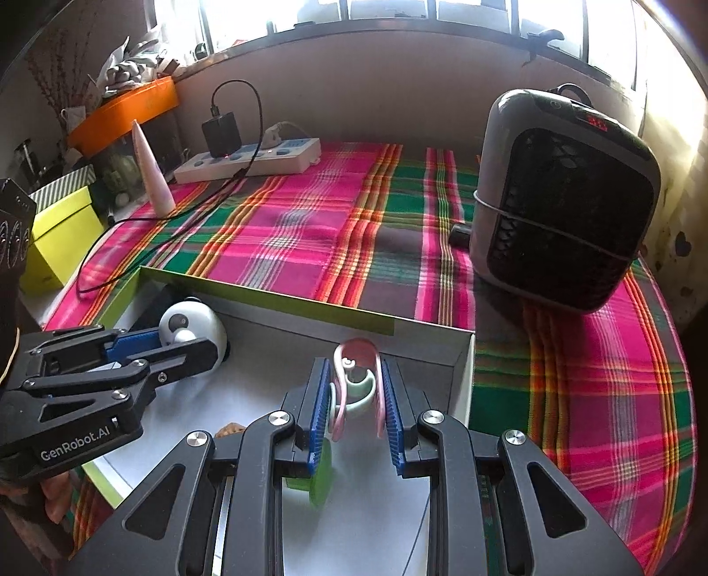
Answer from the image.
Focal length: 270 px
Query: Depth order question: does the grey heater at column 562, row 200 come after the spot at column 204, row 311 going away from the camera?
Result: No.
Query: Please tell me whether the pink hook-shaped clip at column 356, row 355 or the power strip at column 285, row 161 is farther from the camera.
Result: The power strip.
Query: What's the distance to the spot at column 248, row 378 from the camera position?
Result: 144 mm.
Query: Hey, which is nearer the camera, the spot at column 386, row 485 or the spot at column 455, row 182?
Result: The spot at column 386, row 485.
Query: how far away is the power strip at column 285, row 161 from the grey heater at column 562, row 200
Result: 305 mm.
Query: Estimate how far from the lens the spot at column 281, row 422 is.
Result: 76 mm.
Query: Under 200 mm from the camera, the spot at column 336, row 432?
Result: Yes.
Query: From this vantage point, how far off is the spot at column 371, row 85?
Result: 337 mm.
